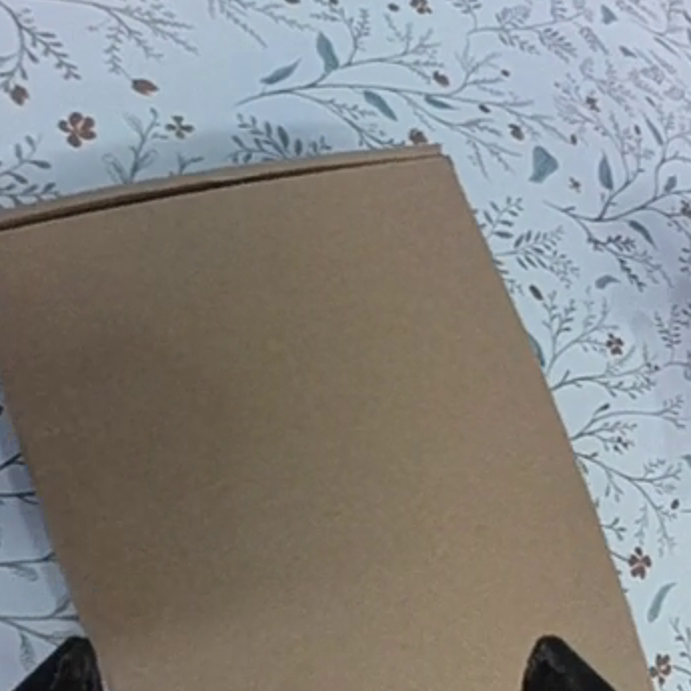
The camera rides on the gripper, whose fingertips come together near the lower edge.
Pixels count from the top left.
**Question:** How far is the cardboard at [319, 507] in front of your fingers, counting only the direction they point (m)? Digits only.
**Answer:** 0.096

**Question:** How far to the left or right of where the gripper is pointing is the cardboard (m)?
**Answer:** right by 0.002

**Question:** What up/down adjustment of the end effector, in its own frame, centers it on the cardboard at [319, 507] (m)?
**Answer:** down by 0.046

